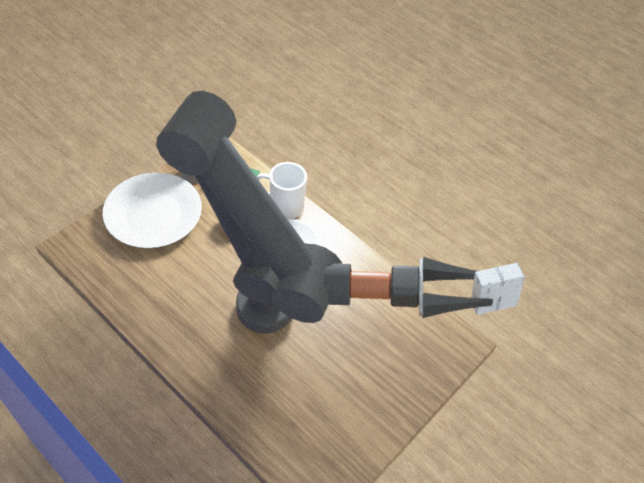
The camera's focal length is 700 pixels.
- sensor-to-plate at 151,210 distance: 158 cm
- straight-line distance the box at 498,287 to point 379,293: 19 cm
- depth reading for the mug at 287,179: 160 cm
